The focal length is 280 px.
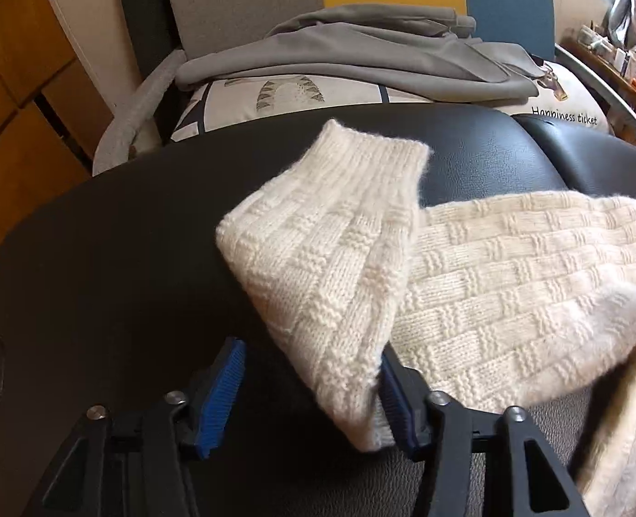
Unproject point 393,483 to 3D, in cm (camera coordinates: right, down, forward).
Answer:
(3.6, 10.3, 9.5)

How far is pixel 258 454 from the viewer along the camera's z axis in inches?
4.32

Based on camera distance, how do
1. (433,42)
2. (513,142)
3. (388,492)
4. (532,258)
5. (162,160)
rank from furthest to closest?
(433,42)
(162,160)
(513,142)
(532,258)
(388,492)

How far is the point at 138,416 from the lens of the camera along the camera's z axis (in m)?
0.063

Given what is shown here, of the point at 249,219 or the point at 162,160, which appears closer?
the point at 249,219

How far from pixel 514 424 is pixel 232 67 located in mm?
625

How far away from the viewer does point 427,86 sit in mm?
405

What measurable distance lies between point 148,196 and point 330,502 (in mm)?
263

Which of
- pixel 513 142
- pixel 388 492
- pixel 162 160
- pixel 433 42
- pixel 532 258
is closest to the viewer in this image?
pixel 388 492

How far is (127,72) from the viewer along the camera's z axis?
0.715 m

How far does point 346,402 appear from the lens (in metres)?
0.093

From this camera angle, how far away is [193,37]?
19.69 inches

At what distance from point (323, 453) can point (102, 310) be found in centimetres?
18.4

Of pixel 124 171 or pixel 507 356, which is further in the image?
pixel 124 171

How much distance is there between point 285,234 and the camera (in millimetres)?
138

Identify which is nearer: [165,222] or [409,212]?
[409,212]

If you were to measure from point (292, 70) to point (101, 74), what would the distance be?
3.110ft

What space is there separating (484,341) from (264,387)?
4.31 inches

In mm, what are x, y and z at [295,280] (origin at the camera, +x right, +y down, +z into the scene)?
(-10, 10, 121)

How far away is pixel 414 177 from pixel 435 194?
3.2 cm

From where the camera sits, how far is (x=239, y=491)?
0.325ft

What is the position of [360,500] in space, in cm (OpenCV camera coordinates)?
(2.1, 11.1, 9.2)

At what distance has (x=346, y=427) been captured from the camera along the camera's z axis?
0.095 m
